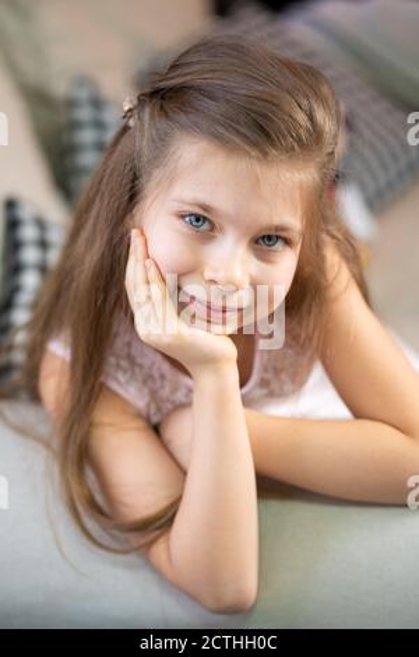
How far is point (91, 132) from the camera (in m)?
1.69
